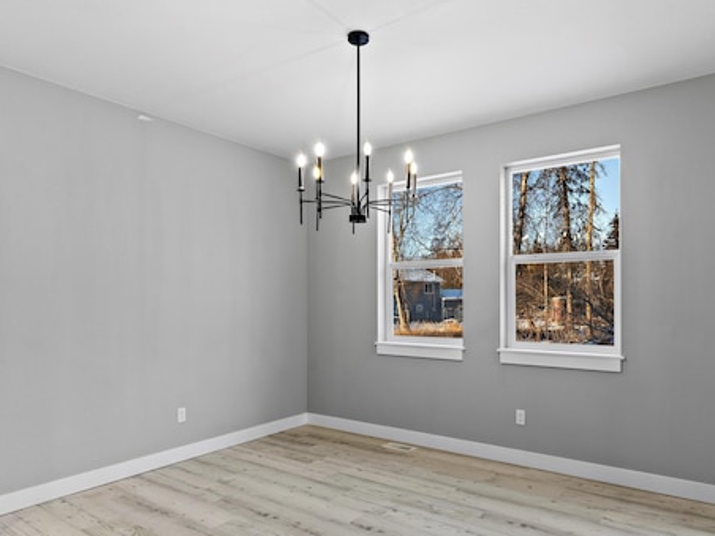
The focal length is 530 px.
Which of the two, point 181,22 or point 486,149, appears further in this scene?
point 486,149

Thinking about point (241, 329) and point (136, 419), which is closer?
point (136, 419)

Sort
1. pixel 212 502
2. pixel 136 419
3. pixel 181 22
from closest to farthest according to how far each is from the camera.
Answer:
pixel 181 22 → pixel 212 502 → pixel 136 419

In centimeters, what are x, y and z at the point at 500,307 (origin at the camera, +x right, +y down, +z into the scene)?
(114, 32, 413)

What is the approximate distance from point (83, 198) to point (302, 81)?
5.62 feet

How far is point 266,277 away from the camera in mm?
5071

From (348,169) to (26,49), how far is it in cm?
274

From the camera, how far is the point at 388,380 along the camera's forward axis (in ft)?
15.7

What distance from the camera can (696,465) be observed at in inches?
125

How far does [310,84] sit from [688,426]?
3312 mm

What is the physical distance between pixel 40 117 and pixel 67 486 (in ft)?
7.89

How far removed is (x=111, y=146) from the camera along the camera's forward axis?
394 centimetres

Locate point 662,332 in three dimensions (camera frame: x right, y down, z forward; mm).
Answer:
(2018, 430, 3367)

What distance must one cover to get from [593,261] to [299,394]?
309cm

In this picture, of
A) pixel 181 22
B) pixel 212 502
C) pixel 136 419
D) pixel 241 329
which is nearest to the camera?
pixel 181 22

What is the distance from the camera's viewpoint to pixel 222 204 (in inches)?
185

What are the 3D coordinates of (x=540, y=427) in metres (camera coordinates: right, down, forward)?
(1.38, 1.20, 3.85)

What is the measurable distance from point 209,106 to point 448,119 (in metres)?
1.82

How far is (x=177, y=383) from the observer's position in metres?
4.29

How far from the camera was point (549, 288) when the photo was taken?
401 cm

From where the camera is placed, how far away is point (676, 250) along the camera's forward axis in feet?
10.9

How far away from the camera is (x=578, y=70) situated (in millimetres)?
3250

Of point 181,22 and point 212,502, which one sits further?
point 212,502
